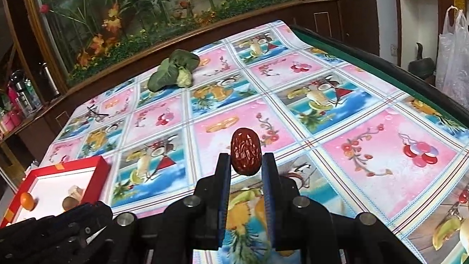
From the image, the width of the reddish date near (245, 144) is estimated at 16 millimetres.
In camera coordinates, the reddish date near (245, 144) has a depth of 118 millimetres.
